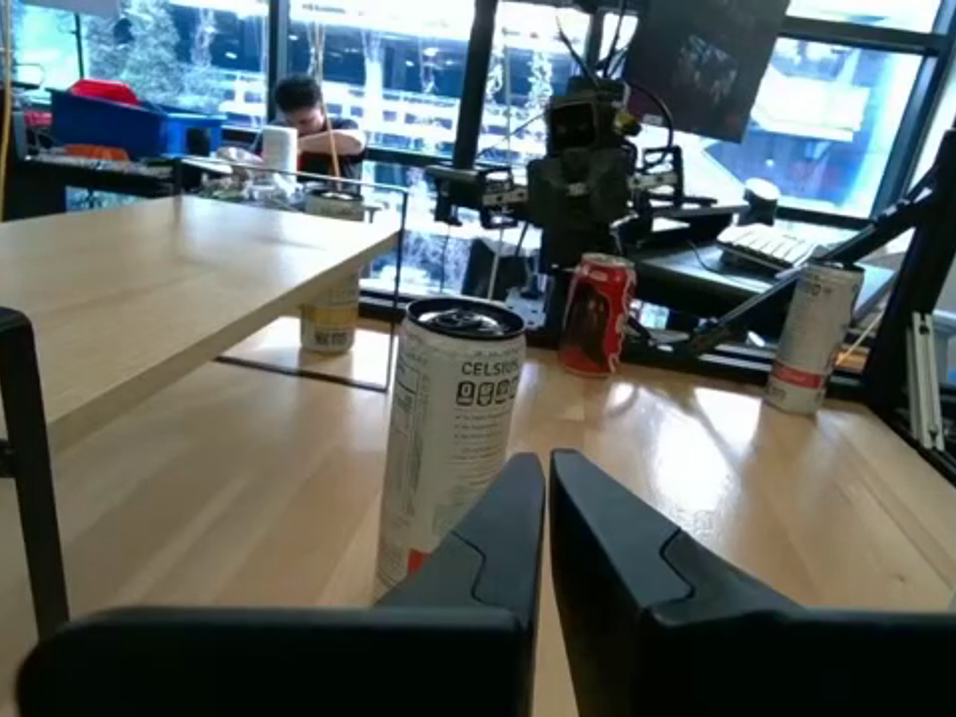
Query: With 3 cm more along my pointing direction, would I still be short of the black frame rail located at (12,457)?
Result: Yes.
Query: How far left/right must the TCP travel to sit in line with the black frame rail located at (12,457)? Reply in plain English.
Result: Laterally, the black frame rail located at (12,457) lies away from the gripper tips by 13.0 cm to the left.
